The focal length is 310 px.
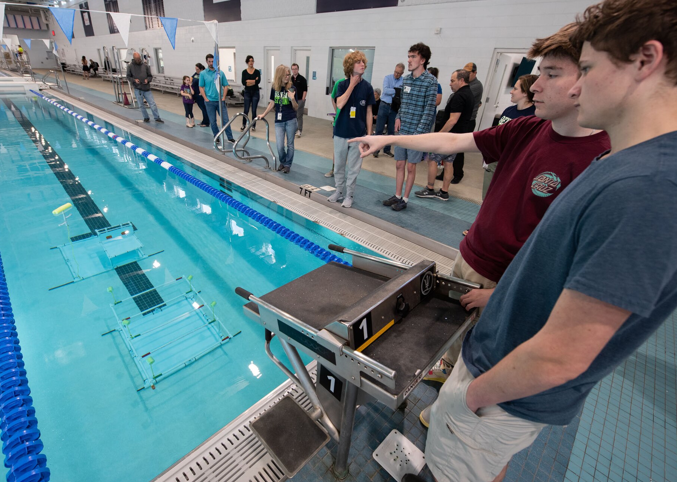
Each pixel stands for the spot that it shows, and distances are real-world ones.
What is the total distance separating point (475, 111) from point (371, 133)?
2.12 m

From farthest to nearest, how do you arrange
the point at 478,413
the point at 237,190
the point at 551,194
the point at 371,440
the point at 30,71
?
the point at 30,71 → the point at 237,190 → the point at 371,440 → the point at 551,194 → the point at 478,413

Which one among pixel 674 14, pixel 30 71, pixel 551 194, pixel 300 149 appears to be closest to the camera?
pixel 674 14

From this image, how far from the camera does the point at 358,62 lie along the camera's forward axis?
3.27m

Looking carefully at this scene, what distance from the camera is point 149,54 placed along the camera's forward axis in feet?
56.3

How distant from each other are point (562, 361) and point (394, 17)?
899cm

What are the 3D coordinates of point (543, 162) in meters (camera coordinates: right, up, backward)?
(0.75, 0.29, -1.13)

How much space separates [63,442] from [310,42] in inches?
424

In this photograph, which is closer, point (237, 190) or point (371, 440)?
point (371, 440)

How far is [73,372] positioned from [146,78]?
24.8 feet

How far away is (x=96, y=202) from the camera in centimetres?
414

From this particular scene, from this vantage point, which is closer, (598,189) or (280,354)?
(598,189)

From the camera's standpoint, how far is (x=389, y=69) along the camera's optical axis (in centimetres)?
798

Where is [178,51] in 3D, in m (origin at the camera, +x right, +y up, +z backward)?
(-7.73, 9.19, -15.05)

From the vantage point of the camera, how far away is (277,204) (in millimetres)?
4053

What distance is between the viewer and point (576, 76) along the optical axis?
1.03m

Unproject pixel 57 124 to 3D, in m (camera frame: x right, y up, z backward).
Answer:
(-6.94, 2.88, -7.75)

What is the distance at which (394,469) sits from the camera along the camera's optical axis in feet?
4.77

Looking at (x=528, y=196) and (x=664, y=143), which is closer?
(x=664, y=143)

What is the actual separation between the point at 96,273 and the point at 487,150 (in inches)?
128

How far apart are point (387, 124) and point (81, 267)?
6.14 metres

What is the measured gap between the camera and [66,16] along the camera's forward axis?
584cm

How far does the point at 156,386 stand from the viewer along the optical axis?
6.43 feet
